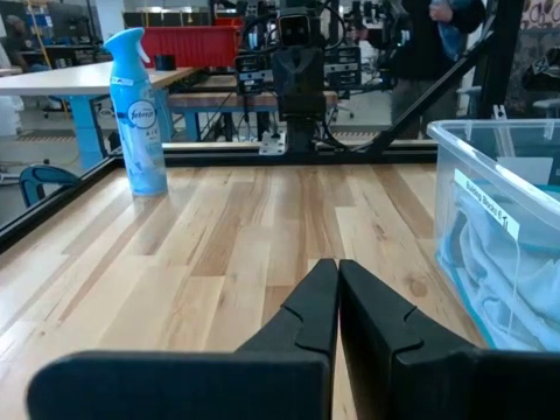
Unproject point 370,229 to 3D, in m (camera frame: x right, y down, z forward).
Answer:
(0.120, 0.026, 0.494)

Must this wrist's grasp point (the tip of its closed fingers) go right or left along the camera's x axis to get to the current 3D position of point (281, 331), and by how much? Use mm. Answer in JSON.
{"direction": "left", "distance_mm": 17}

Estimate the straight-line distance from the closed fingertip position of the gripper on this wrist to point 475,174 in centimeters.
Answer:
24.5

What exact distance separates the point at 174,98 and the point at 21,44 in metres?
3.420

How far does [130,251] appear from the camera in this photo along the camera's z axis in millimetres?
466

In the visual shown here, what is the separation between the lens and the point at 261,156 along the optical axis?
75.3 centimetres

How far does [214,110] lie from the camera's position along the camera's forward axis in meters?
1.786

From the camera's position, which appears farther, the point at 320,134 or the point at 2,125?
the point at 2,125

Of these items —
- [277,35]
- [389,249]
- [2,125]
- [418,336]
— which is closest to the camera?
[418,336]

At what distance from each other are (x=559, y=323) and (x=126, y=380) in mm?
287

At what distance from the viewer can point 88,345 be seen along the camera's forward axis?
32.6 centimetres

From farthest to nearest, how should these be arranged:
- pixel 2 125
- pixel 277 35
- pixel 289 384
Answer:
pixel 2 125 > pixel 277 35 > pixel 289 384

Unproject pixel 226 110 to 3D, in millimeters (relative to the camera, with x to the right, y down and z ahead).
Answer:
(-243, -463, 1780)

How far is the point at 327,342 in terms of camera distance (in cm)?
6.0

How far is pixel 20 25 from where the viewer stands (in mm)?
4060

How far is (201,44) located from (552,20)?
6.124 feet

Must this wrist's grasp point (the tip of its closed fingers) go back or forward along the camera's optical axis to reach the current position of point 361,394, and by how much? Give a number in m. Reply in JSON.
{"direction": "back", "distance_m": 0.030}

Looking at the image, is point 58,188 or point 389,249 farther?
point 58,188

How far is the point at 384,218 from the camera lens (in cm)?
52.2

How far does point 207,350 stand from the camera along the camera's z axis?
31.4cm

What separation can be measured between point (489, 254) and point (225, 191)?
42.9cm

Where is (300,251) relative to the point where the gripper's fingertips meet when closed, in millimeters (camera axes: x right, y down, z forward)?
(7, 30, 343)

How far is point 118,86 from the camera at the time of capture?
55.7 centimetres

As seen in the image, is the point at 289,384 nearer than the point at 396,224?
Yes

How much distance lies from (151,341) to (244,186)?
367 mm

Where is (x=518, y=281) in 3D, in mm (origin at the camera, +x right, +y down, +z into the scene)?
(171, 51, 257)

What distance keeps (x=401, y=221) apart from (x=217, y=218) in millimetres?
258
